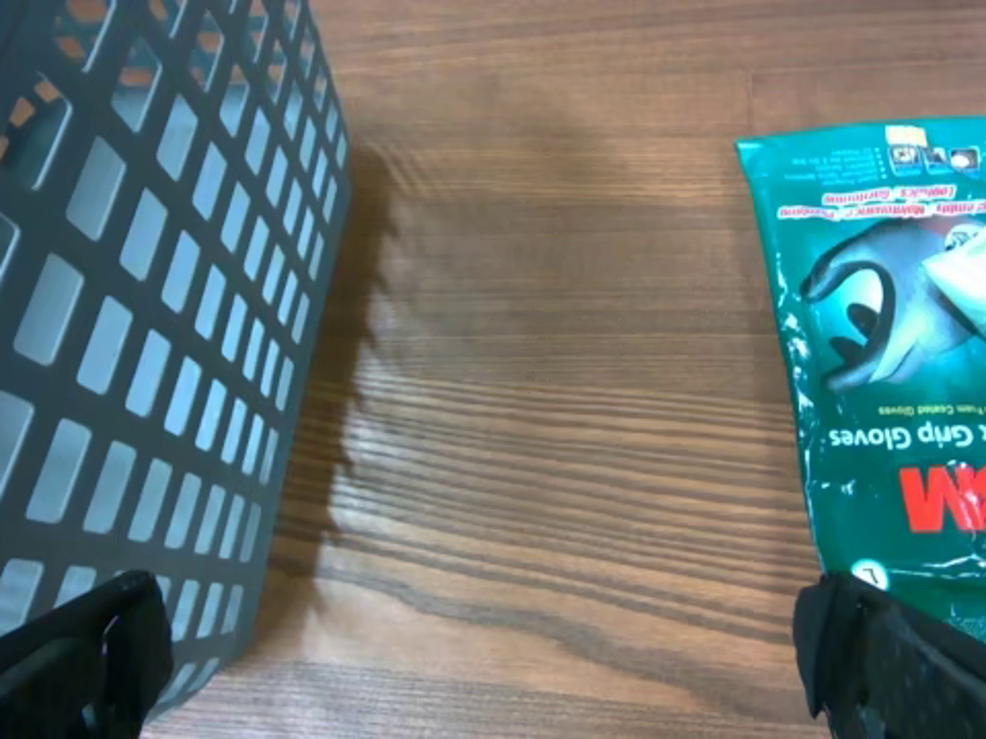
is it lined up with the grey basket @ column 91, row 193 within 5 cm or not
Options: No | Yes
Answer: No
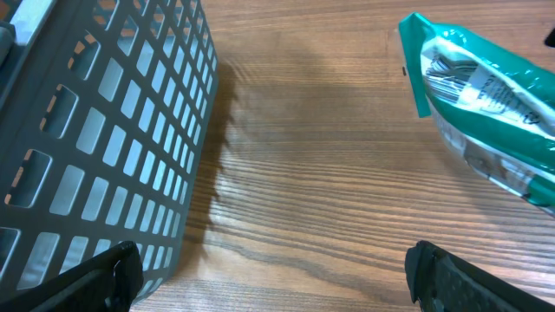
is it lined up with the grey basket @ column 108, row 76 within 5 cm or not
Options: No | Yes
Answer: No
